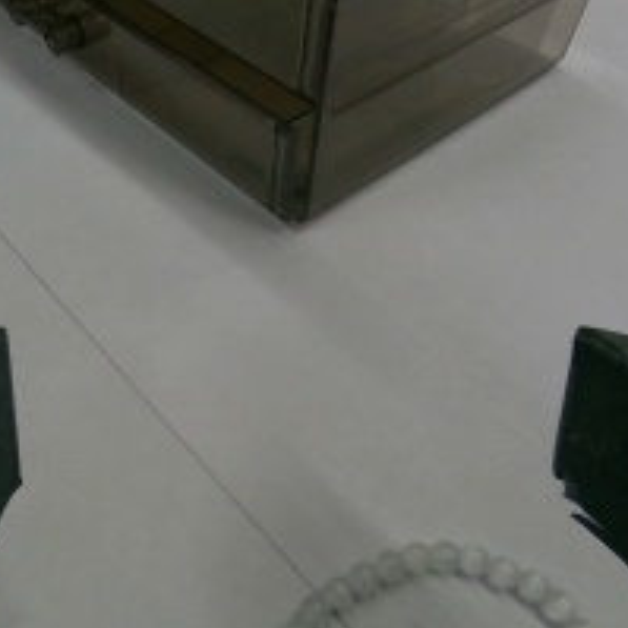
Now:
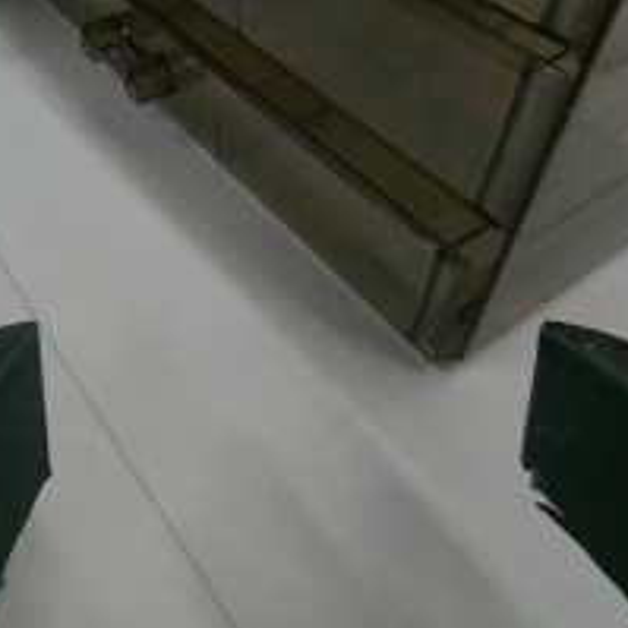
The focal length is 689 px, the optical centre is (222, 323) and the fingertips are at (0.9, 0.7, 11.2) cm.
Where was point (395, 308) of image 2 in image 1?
[259, 188]
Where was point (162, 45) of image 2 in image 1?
[75, 8]
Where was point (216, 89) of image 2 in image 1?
[119, 38]
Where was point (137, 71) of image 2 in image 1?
[54, 27]
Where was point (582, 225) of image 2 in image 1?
[381, 112]
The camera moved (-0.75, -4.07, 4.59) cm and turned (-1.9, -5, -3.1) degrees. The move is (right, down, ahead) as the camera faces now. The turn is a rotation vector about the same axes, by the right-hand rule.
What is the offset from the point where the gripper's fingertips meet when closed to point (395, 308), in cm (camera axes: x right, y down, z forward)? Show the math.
Same point in image 1: (259, 188)
Lens distortion: small
Without the rotation = (259, 188) rotated by (1.9, 5, 3.1) degrees = (328, 167)
Disparity in y = 167 - 308 = -141 px
Pixels from centre = 167 - 323 = -156 px
Depth = (focal length × move down - pixels from centre × move ahead) / disparity = (689 × (-4.07) - (-156) × 4.59) / (-141) = (-2804.23 - (-716.04)) / (-141) = -2088.19 / (-141) = 14.8 cm
Right of the camera = (x - centre x) × depth / focal length = (395 - 222) × 14.8 / 689 = 3.7 cm
Down from the camera = (y - centre y) × depth / focal length = (308 - 323) × 14.8 / 689 = -0.3 cm
Offset = (right, down, depth) - fingertips = (3.7, -0.3, 14.8) - (0.9, 0.7, 11.2) = (2.8, -1.0, 3.6) cm
Between the fingers? no
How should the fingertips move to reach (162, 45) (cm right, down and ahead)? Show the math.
Same point in image 1: (75, 8)
Lens distortion: small
Without the rotation = (75, 8) rotated by (1.9, 5, 3.1) degrees = (153, -21)
Disparity in y = -21 - 45 = -66 px
Pixels from centre = -21 - 323 = -344 px
Depth = (focal length × move down - pixels from centre × move ahead) / disparity = (689 × (-4.07) - (-344) × 4.59) / (-66) = (-2804.23 - (-1578.96)) / (-66) = -1225.27 / (-66) = 18.6 cm
Right of the camera = (x - centre x) × depth / focal length = (162 - 222) × 18.6 / 689 = -1.6 cm
Down from the camera = (y - centre y) × depth / focal length = (45 - 323) × 18.6 / 689 = -7.5 cm
Offset = (right, down, depth) - fingertips = (-1.6, -7.5, 18.6) - (0.9, 0.7, 11.2) = (-2.5, -8.2, 7.4) cm
Between the fingers? no
